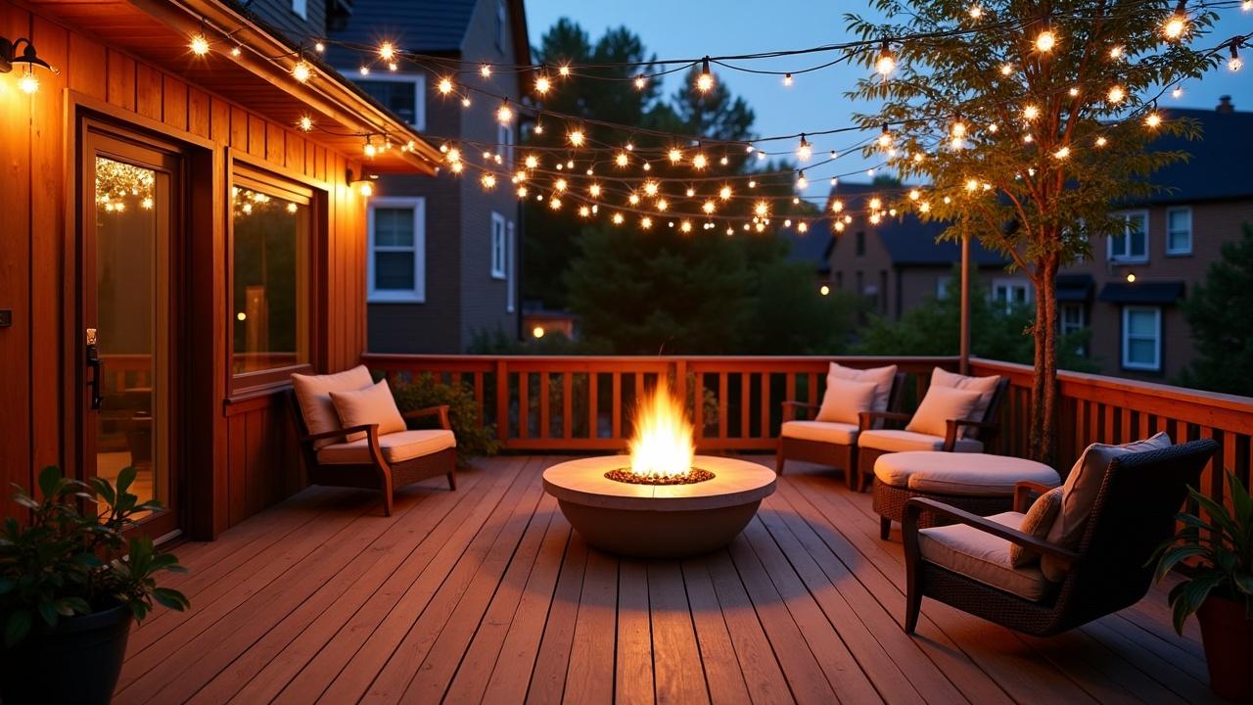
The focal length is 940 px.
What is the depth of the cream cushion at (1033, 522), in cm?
316.8
